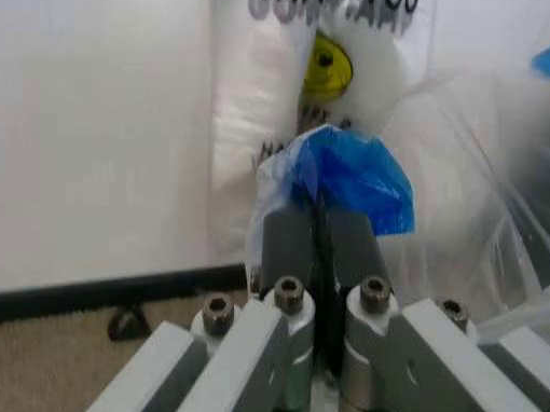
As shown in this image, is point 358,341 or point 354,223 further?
point 354,223

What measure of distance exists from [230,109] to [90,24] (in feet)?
0.523

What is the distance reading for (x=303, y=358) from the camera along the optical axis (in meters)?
0.089

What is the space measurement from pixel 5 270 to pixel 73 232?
0.106 m

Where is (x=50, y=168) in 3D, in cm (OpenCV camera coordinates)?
(-28.0, -3.5, 43.7)

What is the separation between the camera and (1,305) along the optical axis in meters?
0.524

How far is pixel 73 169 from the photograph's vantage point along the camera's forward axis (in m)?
0.446

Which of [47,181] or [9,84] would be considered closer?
[9,84]

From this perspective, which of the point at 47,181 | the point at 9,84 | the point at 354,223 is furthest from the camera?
the point at 47,181

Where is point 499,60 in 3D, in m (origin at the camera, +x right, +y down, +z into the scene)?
(0.366, -0.176, 0.558)

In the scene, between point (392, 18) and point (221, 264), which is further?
point (221, 264)

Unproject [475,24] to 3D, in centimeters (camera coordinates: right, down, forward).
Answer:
(29.4, -20.0, 50.5)

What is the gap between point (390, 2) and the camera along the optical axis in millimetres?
394

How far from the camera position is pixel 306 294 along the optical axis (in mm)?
93

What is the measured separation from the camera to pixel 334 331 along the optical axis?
0.312 feet

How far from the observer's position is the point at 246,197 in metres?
0.452

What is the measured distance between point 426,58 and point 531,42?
0.819 feet

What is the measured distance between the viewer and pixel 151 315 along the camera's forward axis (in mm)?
593

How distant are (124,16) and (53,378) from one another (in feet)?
1.323

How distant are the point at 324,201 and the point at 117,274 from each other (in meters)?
0.517

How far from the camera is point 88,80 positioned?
1.290ft

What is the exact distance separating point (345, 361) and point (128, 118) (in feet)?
1.333

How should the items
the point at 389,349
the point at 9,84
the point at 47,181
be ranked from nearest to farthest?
the point at 389,349, the point at 9,84, the point at 47,181
